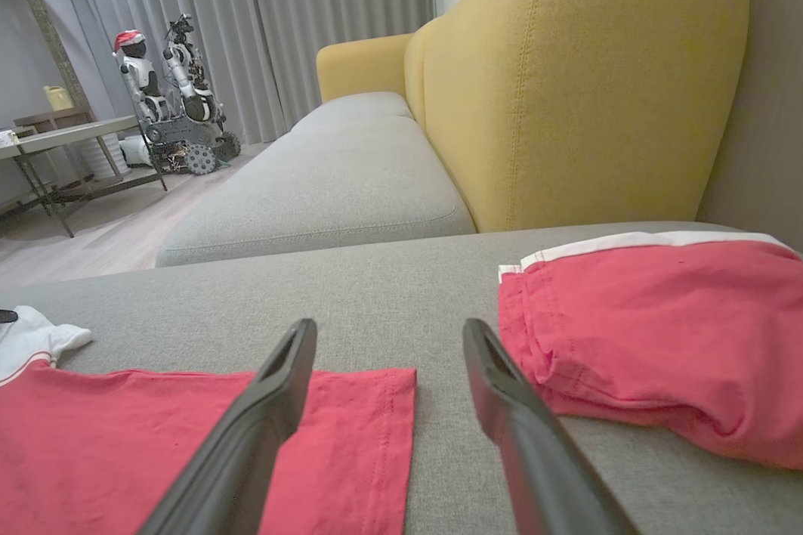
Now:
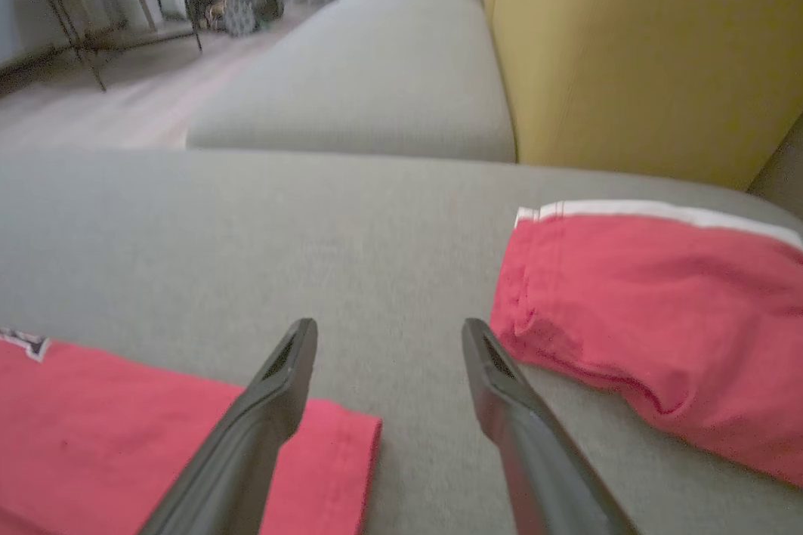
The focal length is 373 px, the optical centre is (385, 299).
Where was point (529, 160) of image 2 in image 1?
[490, 229]
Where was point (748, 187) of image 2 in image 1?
[696, 217]
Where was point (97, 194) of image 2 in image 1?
[62, 322]
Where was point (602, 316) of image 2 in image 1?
[622, 345]
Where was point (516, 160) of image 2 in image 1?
[477, 232]
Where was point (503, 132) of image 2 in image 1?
[459, 211]
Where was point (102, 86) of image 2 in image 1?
[70, 233]
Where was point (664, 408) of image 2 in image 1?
[726, 428]
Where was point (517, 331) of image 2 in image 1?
[540, 379]
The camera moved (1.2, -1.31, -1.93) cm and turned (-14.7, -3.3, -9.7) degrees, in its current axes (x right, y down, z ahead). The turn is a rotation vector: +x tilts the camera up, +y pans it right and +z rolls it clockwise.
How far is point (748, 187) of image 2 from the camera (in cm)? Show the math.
In image 1: (696, 217)
Lens distortion: too large to triangulate
Estimated depth ≈ 50.2 cm
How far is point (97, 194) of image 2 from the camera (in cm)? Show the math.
In image 1: (62, 322)
Lens distortion: too large to triangulate
Estimated depth ≈ 38.0 cm
